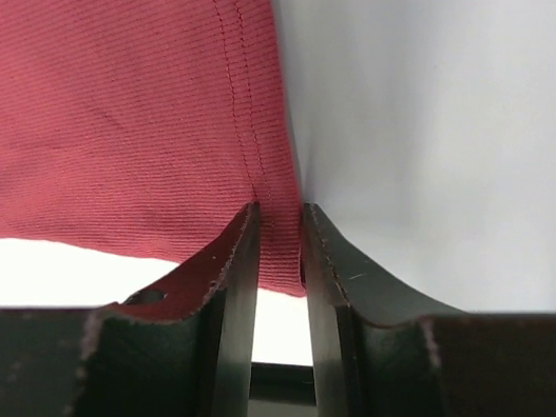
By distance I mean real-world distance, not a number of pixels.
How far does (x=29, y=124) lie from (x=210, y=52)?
3.64 inches

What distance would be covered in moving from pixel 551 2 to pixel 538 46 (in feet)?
0.038

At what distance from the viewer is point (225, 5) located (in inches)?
4.97

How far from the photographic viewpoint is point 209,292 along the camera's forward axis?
0.254 ft

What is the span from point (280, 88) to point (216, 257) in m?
0.065

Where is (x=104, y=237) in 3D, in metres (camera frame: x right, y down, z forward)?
(-0.082, 0.013, 0.192)

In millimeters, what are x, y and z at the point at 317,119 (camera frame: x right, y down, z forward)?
(14, -34, 150)

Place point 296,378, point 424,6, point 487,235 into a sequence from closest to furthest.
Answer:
point 424,6
point 487,235
point 296,378

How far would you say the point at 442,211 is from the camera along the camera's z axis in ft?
0.502

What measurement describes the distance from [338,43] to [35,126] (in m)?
0.130

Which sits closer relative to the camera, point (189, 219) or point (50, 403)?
point (50, 403)

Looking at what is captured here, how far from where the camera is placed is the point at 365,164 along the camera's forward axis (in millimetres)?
153

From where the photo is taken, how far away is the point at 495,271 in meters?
0.159

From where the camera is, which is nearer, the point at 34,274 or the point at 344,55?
the point at 344,55

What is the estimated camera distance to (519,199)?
142 mm

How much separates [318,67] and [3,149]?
5.83 inches

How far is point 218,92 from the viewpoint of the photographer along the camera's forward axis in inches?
5.55

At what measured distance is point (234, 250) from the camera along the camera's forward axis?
10.6 cm

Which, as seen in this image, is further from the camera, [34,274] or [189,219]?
[34,274]

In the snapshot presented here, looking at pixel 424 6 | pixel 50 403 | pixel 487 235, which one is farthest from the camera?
pixel 487 235

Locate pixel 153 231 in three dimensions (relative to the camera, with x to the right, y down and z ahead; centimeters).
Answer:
(-5.5, 0.9, 17.9)

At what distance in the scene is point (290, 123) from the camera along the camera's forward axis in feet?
0.503

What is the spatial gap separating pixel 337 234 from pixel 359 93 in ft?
0.175
